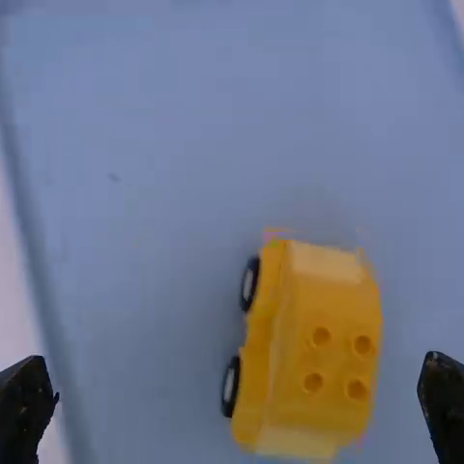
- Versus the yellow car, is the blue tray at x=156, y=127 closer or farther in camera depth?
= farther
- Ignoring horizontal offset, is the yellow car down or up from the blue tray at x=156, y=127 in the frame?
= down
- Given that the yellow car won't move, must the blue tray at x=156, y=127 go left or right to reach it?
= right
